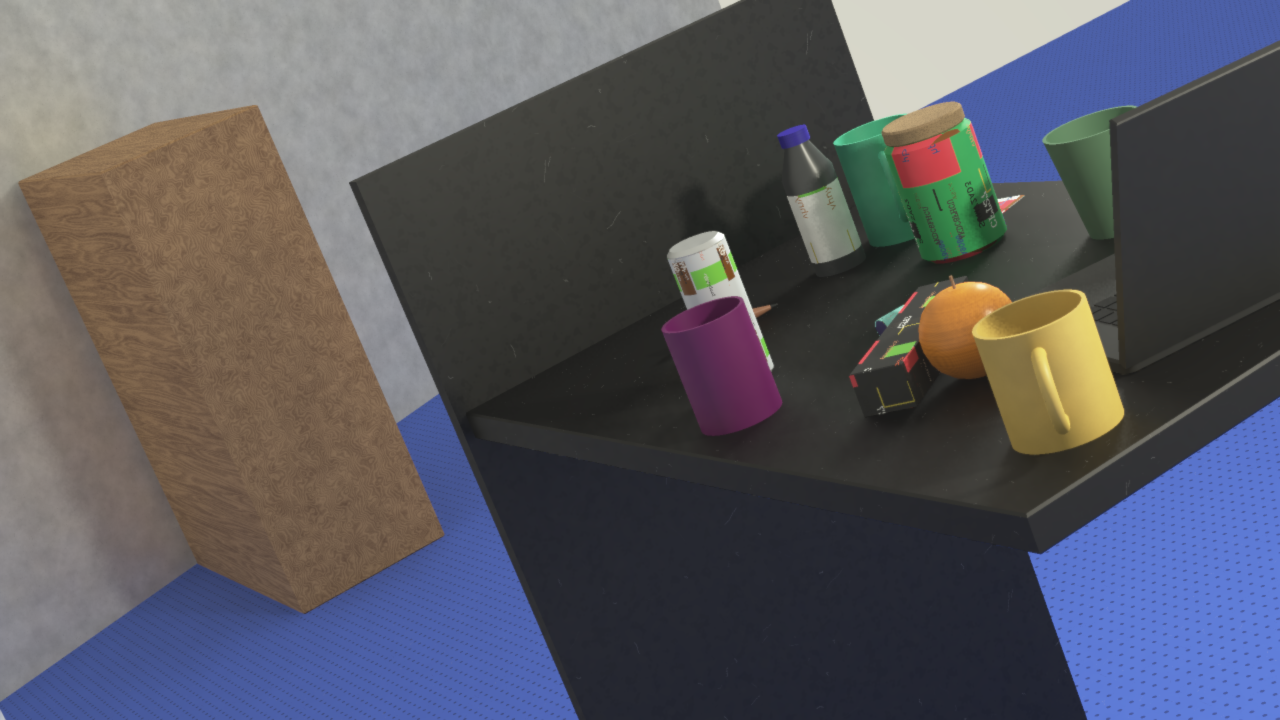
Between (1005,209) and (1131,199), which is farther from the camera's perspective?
(1005,209)

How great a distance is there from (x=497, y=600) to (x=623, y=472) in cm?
201.9

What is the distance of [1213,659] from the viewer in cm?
284.2

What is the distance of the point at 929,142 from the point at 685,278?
0.939 feet

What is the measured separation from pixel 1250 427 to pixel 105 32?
121.12 inches

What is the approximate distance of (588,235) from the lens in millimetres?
2135

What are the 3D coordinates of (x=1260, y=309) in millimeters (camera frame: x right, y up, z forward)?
(452, 37, 1498)

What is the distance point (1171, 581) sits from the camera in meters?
3.11

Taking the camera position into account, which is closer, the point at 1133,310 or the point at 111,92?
the point at 1133,310

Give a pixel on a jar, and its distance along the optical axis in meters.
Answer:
(943, 183), 1.897 meters

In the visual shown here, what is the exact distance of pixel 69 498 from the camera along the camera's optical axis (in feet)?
16.26

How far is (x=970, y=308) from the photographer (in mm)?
1556

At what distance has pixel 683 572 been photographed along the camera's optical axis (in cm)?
221.2

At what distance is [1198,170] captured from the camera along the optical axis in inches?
54.68

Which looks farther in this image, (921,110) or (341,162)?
(341,162)

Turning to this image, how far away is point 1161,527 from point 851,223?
4.793 feet

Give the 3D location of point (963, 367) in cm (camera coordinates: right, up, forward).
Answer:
(24.6, -0.6, 156.6)

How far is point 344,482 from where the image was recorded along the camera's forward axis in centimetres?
453.7
